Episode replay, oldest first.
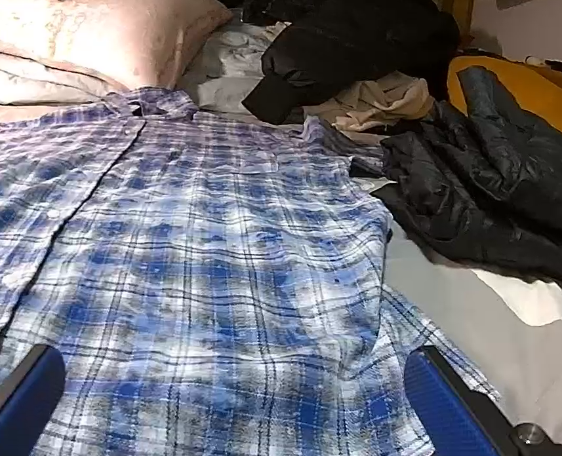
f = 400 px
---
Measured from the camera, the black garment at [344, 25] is 802 millimetres away.
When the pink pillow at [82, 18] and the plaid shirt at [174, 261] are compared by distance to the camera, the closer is the plaid shirt.
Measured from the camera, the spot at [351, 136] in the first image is 791 millimetres away.
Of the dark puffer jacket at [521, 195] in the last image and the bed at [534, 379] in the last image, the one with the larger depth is the dark puffer jacket.
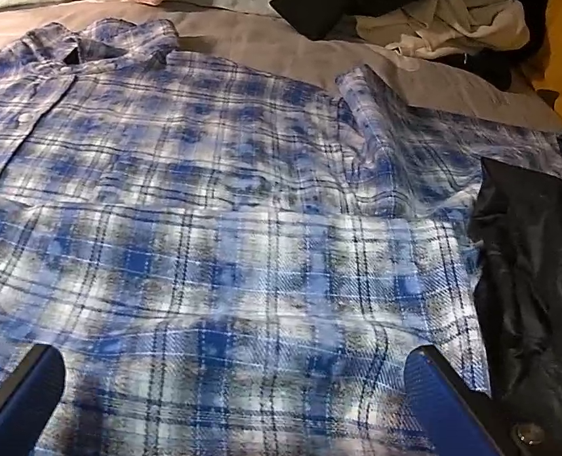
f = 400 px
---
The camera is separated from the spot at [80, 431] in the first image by 141 millimetres.
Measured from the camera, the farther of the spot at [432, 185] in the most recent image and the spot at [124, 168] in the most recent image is the spot at [432, 185] in the most recent image.
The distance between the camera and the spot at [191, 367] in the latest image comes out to 136 millimetres.
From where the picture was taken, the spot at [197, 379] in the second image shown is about 135 millimetres away.
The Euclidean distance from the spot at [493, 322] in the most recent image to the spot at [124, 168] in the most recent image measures 233 millimetres.
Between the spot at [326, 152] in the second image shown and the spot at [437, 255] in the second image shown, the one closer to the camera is the spot at [437, 255] in the second image shown.
